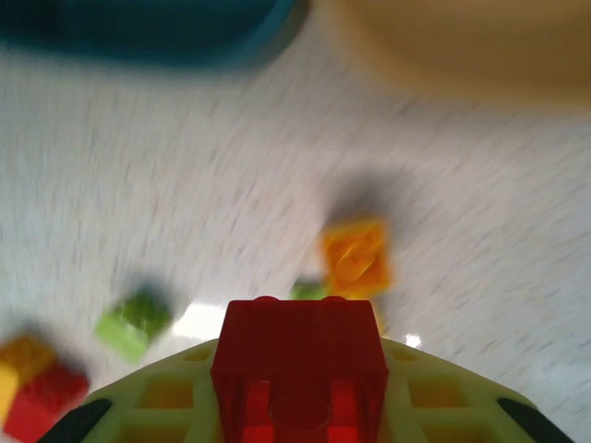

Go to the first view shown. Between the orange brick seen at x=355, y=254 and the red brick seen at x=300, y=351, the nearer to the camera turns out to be the red brick.
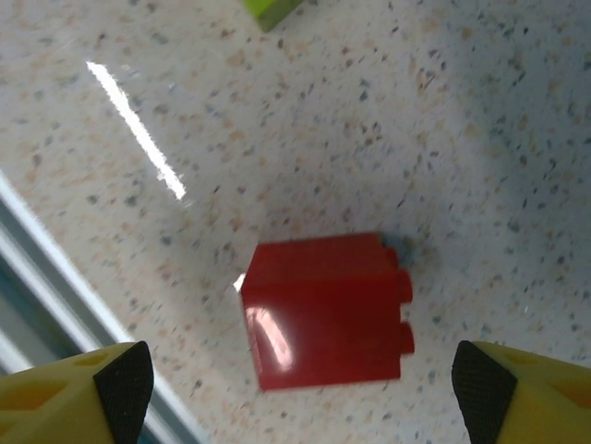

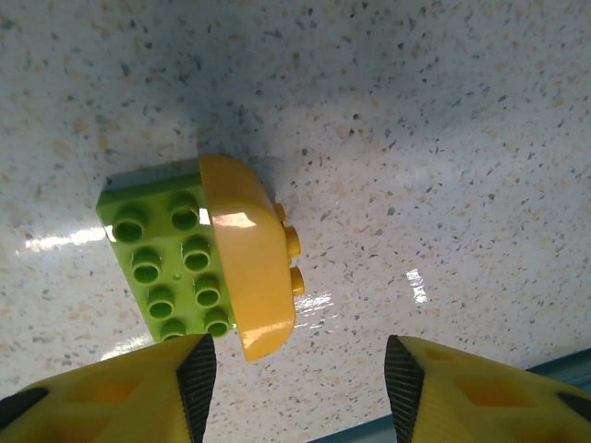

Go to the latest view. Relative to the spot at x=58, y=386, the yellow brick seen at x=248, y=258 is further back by 3.6 cm.
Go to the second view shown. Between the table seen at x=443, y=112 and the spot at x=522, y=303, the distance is 7.0 cm.
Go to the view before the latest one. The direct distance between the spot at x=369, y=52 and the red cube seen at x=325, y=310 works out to 7.1 cm.
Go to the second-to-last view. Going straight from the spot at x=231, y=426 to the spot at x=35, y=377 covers 9.1 cm.
